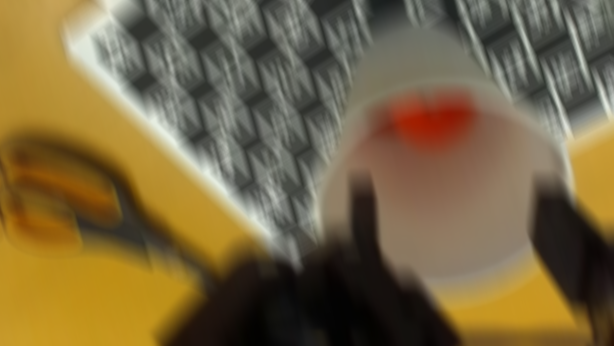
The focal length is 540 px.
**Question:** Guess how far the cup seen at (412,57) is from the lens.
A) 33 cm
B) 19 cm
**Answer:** B

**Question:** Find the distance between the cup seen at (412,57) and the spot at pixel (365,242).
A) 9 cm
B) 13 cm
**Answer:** A

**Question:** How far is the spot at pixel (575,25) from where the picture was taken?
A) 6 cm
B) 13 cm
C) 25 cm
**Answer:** C

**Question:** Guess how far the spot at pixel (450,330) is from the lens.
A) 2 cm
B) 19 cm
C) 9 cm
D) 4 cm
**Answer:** C

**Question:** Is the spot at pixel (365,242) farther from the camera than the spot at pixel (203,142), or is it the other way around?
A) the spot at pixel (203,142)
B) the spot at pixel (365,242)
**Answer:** A

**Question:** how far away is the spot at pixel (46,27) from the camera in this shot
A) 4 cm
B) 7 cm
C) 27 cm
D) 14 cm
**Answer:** C

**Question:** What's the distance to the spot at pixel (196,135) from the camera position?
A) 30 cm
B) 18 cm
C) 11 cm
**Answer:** A

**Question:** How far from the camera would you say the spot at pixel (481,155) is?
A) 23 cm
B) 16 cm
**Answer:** A

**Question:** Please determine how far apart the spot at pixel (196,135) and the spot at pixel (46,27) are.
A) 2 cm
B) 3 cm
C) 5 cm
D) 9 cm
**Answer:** D

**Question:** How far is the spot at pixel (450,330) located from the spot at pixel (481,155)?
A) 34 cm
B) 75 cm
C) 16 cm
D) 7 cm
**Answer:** C

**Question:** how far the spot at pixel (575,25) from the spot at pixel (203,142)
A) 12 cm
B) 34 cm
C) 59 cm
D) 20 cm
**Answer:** D

